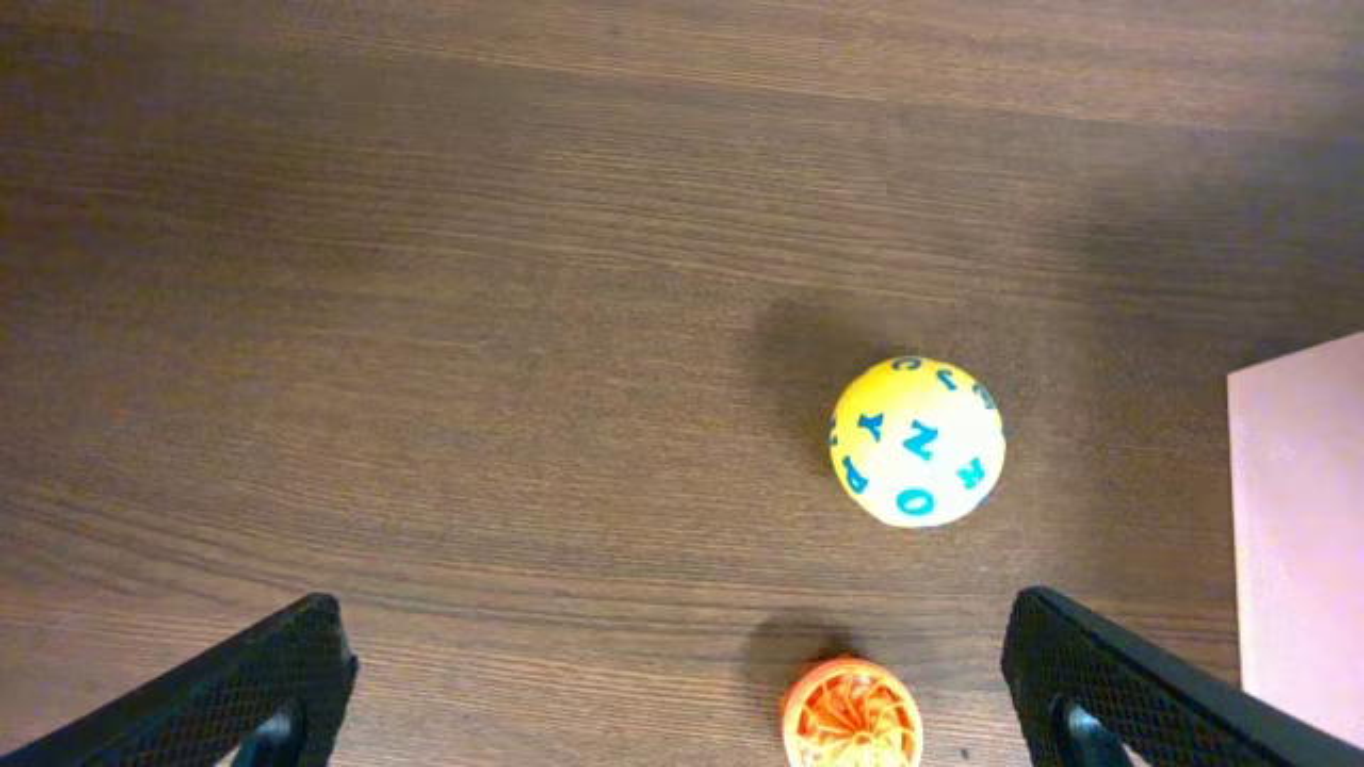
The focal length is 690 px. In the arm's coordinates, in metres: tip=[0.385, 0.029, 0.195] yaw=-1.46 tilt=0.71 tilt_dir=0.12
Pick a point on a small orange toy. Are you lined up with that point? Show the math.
Small orange toy: pixel (849, 712)
Going straight down, the gripper lands at: (686, 587)
Gap right in the image ≈ 0.061 m
Gap up in the image ≈ -0.045 m
Image right, in the arm's axes = (cos(yaw), sin(yaw)) = (cos(-1.46), sin(-1.46)) = (0.111, -0.994)
Image up, in the arm's axes = (-sin(yaw), cos(yaw)) = (0.994, 0.111)
Move = gap right · image right + gap up · image up = 0.061 · (0.111, -0.994) + (-0.045) · (0.994, 0.111) = (-0.038, -0.066) m
Target = tip + move = (0.385, 0.029) + (-0.038, -0.066) = (0.347, -0.037) m
Distance to move = √((-0.038)² + (-0.066)²) = 0.076 m
Lined up (within 0.02 m)? 0.076 ≥ 0.02, so no
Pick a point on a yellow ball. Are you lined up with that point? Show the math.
Yellow ball: pixel (917, 429)
Going straight down, the gripper lands at: (686, 587)
Gap right in the image ≈ 0.082 m
Gap up in the image ≈ 0.055 m
Image right, in the arm's axes = (cos(yaw), sin(yaw)) = (cos(-1.46), sin(-1.46)) = (0.111, -0.994)
Image up, in the arm's axes = (-sin(yaw), cos(yaw)) = (0.994, 0.111)
Move = gap right · image right + gap up · image up = 0.082 · (0.111, -0.994) + 0.055 · (0.994, 0.111) = (0.064, -0.075) m
Target = tip + move = (0.385, 0.029) + (0.064, -0.075) = (0.449, -0.046) m
Distance to move = √(0.064² + (-0.075)²) = 0.099 m
Lined up (within 0.02 m)? 0.099 ≥ 0.02, so no
